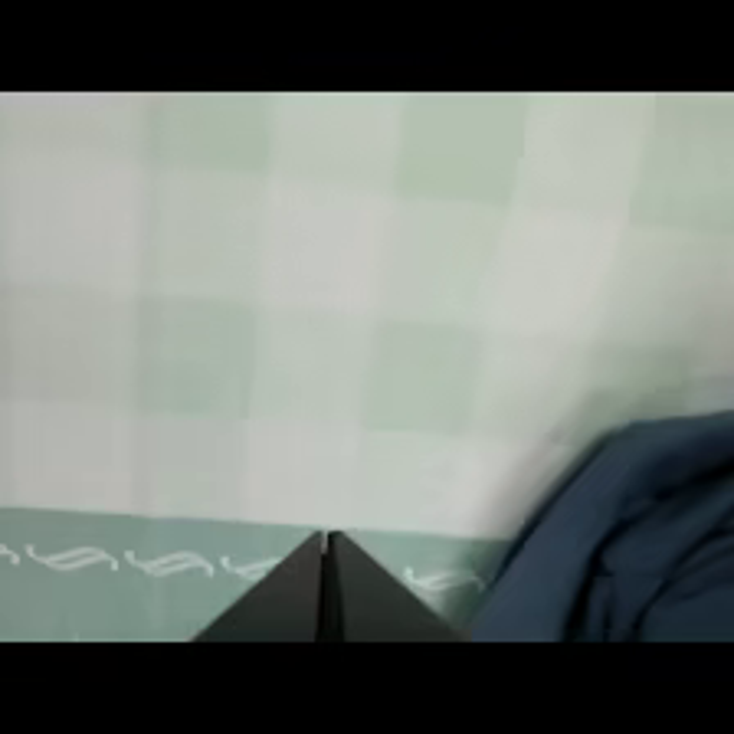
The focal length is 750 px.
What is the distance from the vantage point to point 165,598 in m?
0.29

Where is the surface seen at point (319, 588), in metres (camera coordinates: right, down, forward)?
(0.000, 0.039, 0.161)

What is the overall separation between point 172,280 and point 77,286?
0.03 metres

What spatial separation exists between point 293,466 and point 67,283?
102 millimetres

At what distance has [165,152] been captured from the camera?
0.24 meters

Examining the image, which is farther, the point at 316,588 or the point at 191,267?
the point at 191,267

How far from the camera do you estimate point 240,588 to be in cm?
29.7

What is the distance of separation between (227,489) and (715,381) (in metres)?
0.19

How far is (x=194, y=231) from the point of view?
24.7 centimetres

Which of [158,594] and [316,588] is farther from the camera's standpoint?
[158,594]

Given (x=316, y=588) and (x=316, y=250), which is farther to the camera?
(x=316, y=250)

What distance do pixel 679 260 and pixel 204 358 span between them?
173mm

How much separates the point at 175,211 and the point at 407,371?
9.8 cm

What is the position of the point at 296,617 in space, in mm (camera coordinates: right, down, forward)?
(-4, 39, 140)

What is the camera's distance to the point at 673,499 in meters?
0.29

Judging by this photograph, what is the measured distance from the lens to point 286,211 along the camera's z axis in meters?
0.25

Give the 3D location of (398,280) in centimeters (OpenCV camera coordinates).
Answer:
(2.8, -4.4, 26.1)

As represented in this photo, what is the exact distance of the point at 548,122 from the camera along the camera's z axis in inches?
9.77

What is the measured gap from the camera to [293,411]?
27.3 centimetres

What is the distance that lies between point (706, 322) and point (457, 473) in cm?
10.7

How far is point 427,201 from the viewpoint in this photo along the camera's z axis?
253mm
